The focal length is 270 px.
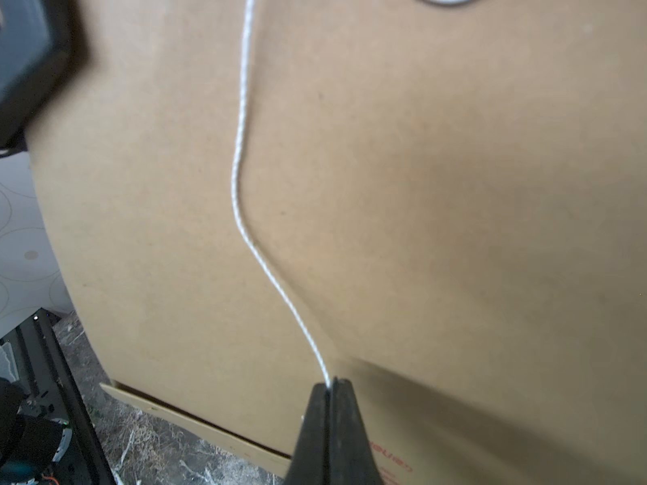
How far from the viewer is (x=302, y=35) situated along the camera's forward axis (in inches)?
2.36

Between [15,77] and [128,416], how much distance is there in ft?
1.538

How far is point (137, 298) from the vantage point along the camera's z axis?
12.4 cm

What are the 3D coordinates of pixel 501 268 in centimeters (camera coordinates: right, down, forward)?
(4.4, 0.6, 6.6)

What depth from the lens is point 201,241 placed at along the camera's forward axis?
0.312 feet

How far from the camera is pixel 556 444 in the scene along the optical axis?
0.266ft

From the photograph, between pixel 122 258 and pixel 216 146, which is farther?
pixel 122 258

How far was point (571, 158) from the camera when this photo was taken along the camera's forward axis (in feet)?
0.171

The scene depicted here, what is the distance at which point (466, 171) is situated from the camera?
0.196 ft

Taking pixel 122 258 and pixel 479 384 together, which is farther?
pixel 122 258

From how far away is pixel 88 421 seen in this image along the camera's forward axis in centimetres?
40.5

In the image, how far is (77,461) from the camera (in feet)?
1.207

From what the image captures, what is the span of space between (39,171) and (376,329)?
131mm

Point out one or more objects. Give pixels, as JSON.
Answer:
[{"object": "white string", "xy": [234, 176]}]

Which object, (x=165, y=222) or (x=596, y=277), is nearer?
(x=596, y=277)

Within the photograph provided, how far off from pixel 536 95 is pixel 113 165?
0.377 feet

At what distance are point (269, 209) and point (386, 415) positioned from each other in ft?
0.258

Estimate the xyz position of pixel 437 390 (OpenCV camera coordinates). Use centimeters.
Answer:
(3.5, 4.2, 8.2)
